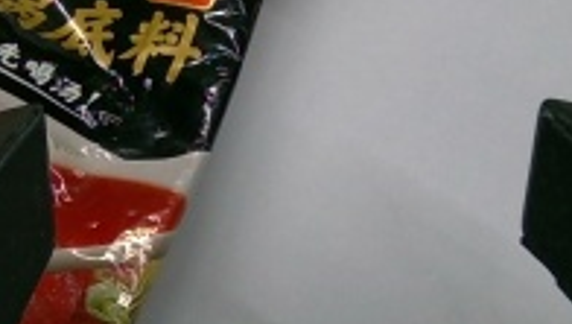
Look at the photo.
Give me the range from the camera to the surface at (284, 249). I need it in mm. 149mm
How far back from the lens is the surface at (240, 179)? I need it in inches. 6.2in
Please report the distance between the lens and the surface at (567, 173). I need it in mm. 90mm
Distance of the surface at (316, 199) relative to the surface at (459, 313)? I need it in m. 0.040m
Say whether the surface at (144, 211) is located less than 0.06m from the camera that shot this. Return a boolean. false
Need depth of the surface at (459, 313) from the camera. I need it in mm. 149mm
